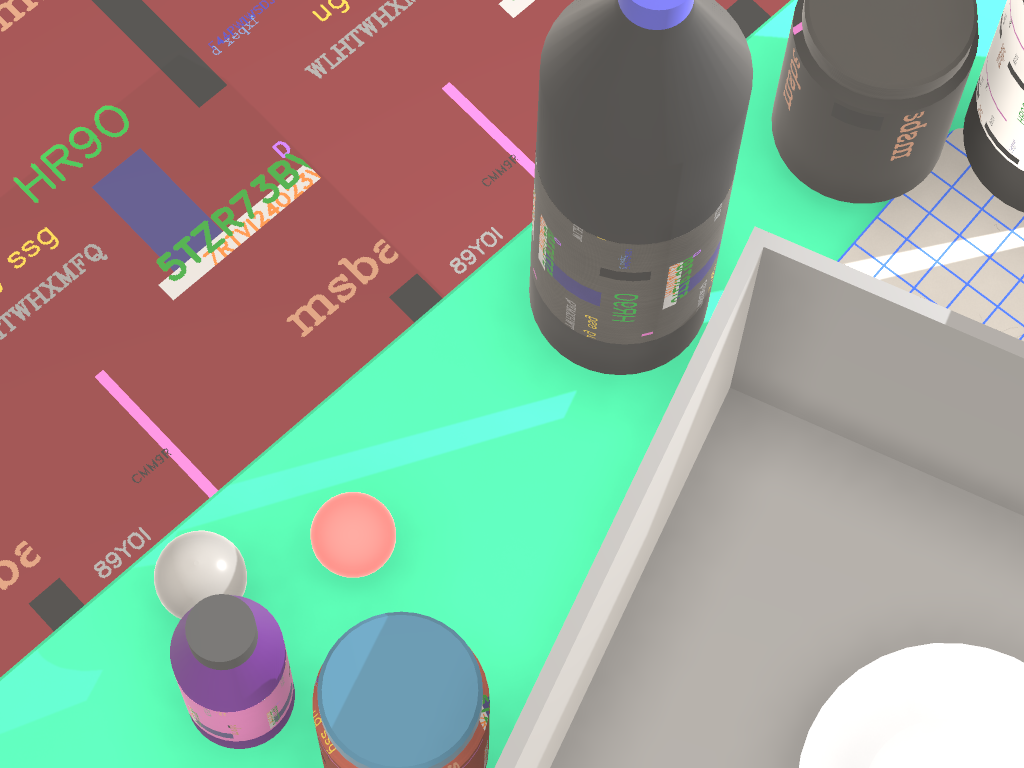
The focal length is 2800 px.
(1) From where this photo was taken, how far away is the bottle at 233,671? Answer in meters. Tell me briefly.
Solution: About 1.2 metres.
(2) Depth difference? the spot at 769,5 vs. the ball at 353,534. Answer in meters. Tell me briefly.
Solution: Estimated 1.1 metres.
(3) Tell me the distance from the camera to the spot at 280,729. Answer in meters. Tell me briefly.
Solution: Roughly 1.3 metres from the viewpoint.
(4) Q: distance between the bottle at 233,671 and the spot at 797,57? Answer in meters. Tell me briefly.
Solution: That's roughly 0.4 metres.
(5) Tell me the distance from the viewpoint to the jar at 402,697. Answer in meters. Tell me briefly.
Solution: The depth is 1.2 metres.
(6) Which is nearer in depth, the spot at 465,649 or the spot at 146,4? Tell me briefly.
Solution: The spot at 465,649, I think.
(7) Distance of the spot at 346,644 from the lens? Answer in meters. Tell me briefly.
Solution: Looks like 1.2 metres.
